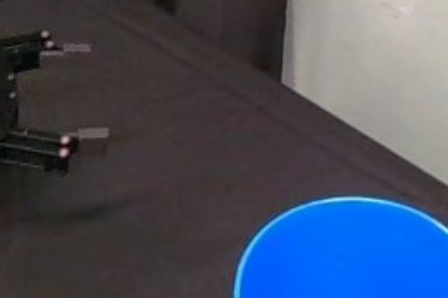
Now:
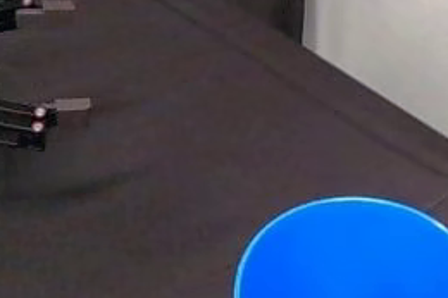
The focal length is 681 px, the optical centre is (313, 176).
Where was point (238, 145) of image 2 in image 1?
[231, 173]
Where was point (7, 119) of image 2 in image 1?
[37, 146]
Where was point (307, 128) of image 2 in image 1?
[292, 158]
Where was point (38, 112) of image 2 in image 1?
[63, 140]
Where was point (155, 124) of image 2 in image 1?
[155, 155]
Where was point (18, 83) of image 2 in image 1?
[27, 118]
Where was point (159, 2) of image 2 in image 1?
[153, 45]
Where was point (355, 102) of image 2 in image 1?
[335, 135]
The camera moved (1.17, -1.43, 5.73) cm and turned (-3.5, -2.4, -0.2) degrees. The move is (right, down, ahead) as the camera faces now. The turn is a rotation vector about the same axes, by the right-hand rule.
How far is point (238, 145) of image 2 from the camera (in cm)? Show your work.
In image 1: (231, 173)
Lens distortion: small
Corrected for the turn = (231, 173) rotated by (3.5, 2.4, 0.2) degrees = (260, 131)
Parallax in x = 260 - 238 = 22 px
Pixels from centre = 260 - 313 = -53 px
Depth = (focal length · move right - pixels from centre · move ahead) / parallax = (681 · 1.17 - (-53) · 5.73) / 22 = (796.77 - (-303.69)) / 22 = 1100.46 / 22 = 50.0 cm
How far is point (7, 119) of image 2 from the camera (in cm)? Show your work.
In image 1: (37, 146)
Lens distortion: small
Corrected for the turn = (37, 146) rotated by (3.5, 2.4, 0.2) degrees = (69, 104)
Parallax in x = 69 - 7 = 62 px
Pixels from centre = 69 - 313 = -244 px
Depth = (focal length · move right - pixels from centre · move ahead) / parallax = (681 · 1.17 - (-244) · 5.73) / 62 = (796.77 - (-1398.12)) / 62 = 2194.89 / 62 = 35.4 cm
